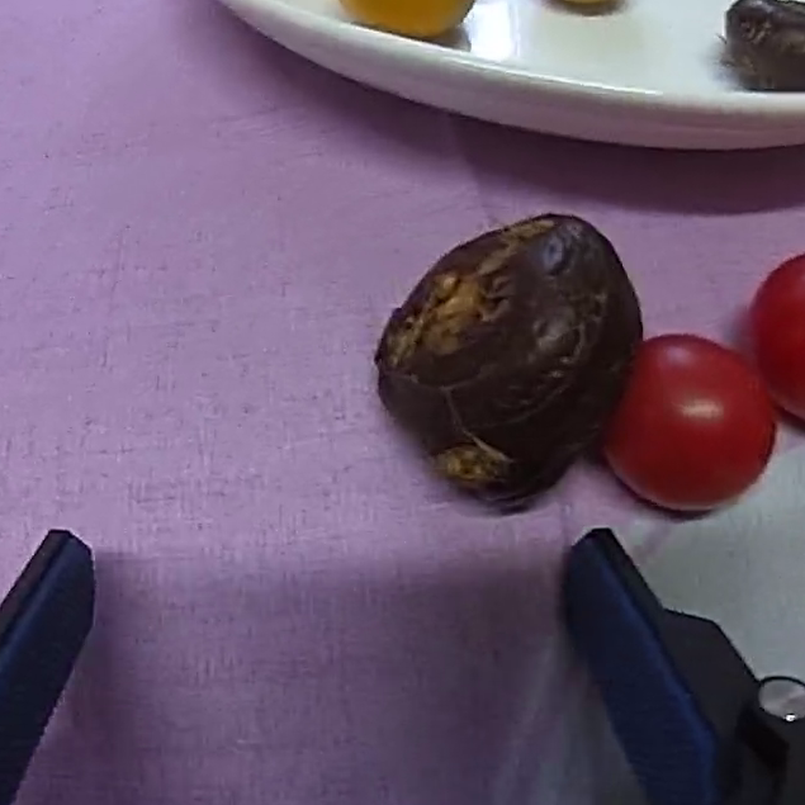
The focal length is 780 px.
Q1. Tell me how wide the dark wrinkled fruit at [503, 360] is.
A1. Approximately 0.04 meters

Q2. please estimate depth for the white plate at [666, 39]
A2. Approximately 0.19 meters

